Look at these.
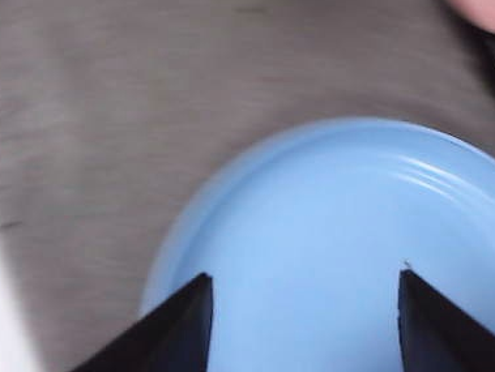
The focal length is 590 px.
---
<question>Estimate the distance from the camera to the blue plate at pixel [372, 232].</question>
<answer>Roughly 275 mm.</answer>
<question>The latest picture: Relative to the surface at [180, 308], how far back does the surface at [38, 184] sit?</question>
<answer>Roughly 175 mm.</answer>
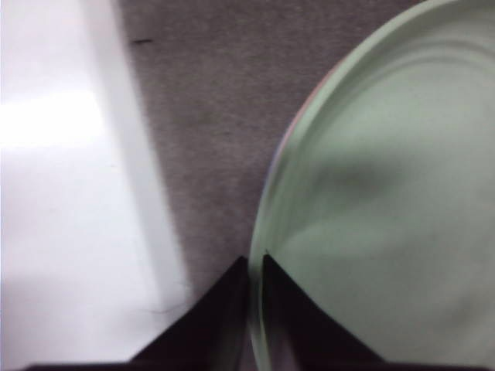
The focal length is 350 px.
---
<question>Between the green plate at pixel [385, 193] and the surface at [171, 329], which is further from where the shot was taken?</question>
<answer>The green plate at pixel [385, 193].</answer>
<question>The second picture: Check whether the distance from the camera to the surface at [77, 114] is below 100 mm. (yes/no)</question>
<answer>No.</answer>
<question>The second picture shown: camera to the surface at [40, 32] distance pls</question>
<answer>Roughly 159 mm.</answer>
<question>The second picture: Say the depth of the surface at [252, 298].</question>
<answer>Roughly 112 mm.</answer>
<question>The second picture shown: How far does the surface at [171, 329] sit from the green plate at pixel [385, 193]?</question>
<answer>Roughly 128 mm.</answer>
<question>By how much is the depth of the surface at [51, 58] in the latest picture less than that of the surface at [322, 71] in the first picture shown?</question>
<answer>141 mm.</answer>
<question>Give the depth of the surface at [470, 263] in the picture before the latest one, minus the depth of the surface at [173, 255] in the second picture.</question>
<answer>98 mm.</answer>
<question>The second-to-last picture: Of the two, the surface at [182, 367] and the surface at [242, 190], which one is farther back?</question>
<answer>The surface at [242, 190].</answer>
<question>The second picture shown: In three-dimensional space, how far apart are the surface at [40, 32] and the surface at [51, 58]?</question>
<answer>Roughly 12 mm.</answer>
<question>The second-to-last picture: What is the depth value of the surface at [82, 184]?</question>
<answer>Roughly 282 mm.</answer>
